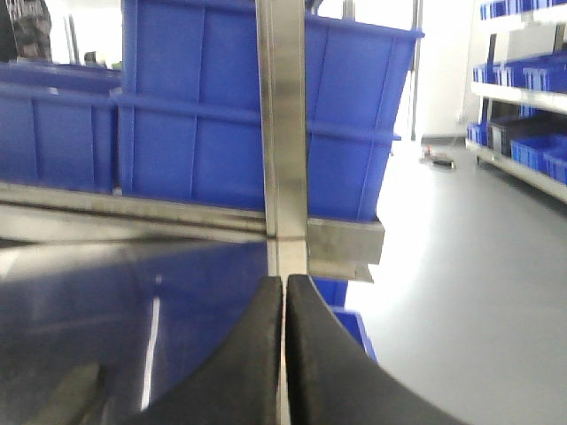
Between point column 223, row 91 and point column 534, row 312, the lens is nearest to point column 223, row 91.
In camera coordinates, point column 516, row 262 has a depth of 275.0 cm.
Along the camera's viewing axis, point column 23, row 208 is 68.5 cm out.
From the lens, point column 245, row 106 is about 69.6 cm away.
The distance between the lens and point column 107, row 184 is 78.5 cm.
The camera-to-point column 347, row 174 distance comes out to 73.8 cm.
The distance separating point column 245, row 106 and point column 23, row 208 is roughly 38.1 cm.
